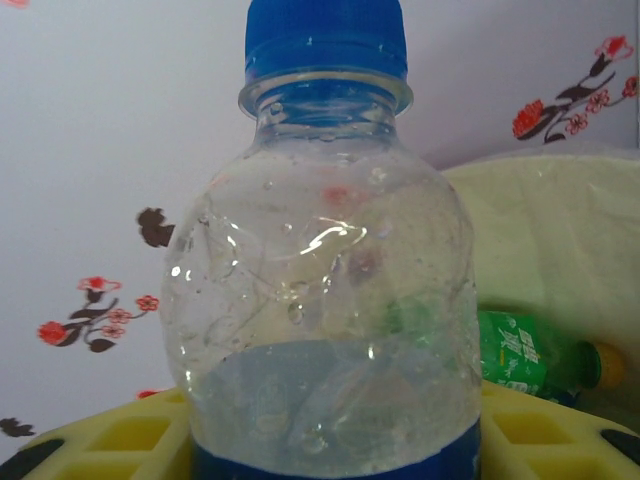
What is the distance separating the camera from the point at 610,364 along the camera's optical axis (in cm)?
26.1

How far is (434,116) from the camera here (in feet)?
1.020

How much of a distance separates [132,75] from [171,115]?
0.111 feet

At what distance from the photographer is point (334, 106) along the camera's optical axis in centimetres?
8.6

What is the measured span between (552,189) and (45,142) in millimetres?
331

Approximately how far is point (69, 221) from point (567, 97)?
42.2 centimetres

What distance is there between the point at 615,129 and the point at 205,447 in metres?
0.427

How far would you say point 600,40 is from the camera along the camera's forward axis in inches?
11.75

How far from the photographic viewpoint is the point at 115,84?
0.847 feet

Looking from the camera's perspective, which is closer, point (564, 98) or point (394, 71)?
point (394, 71)

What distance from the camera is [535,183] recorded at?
21.8 cm

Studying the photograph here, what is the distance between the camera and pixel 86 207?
30.6cm

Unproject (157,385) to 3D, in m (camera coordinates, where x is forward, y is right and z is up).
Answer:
(0.445, -0.190, -0.166)

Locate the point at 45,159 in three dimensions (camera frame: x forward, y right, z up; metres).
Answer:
(0.279, -0.201, 0.059)

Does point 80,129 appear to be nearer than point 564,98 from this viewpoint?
Yes

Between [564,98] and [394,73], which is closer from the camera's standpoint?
[394,73]

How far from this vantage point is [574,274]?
0.256 m

